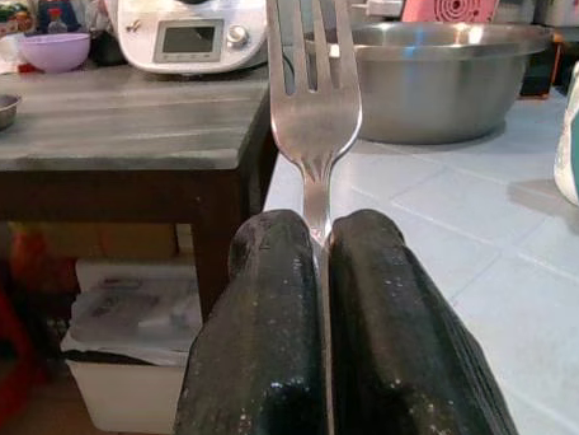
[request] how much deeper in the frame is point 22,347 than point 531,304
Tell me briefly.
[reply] 85.6cm, approximately.
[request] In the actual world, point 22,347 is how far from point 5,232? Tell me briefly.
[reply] About 28.0cm, straight-line.
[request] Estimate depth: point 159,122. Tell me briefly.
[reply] Roughly 66.2cm from the viewpoint.
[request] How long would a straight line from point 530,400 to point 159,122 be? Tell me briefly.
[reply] About 55.3cm apart.
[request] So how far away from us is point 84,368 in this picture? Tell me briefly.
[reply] Approximately 102.5cm.
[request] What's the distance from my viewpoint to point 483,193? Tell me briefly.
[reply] About 43.3cm from the camera.
